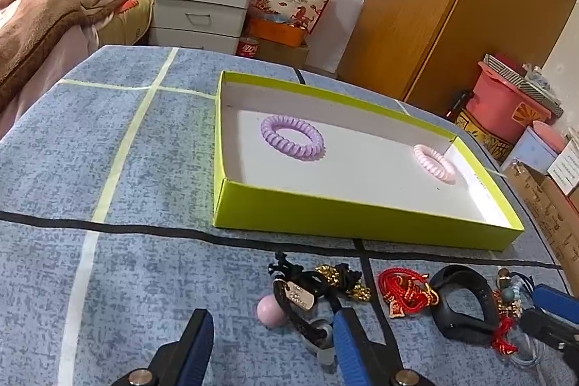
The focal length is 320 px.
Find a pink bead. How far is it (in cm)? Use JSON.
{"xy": [269, 313], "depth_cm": 14.0}
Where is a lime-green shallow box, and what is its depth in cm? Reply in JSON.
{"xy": [369, 190], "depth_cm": 23.8}
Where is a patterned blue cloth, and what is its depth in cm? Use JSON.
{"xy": [20, 306], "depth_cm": 10.8}
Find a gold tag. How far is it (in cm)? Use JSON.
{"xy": [301, 297], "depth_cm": 14.8}
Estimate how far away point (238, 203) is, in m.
0.160
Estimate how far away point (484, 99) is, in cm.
86.8
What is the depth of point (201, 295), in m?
0.145
